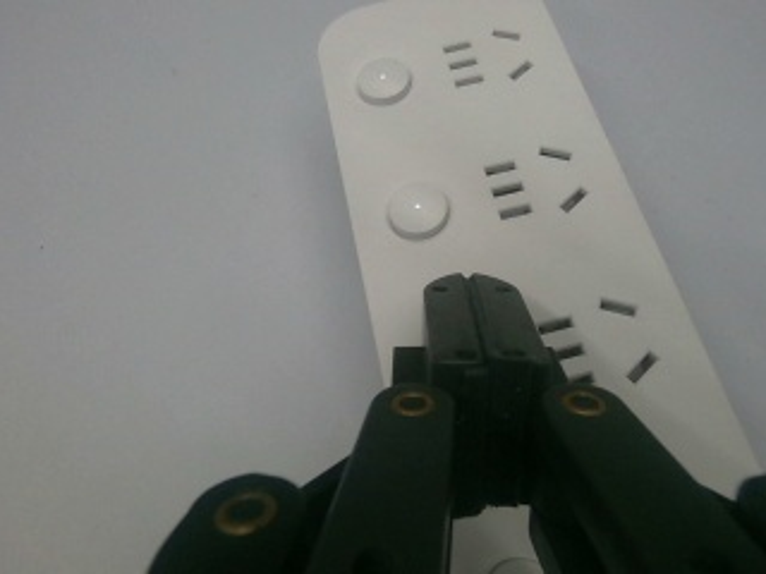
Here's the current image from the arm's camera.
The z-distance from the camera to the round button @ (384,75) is 0.140 m.
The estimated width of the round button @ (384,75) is 0.014 m.
